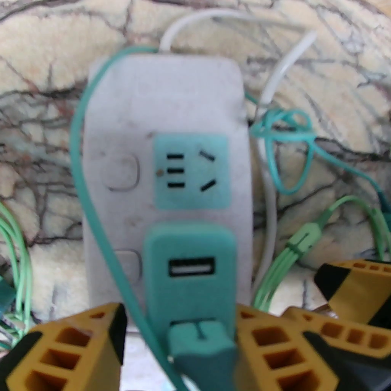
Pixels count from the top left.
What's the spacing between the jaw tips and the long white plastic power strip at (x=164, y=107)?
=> 8.5 centimetres
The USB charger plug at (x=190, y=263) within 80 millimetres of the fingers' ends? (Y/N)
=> Y
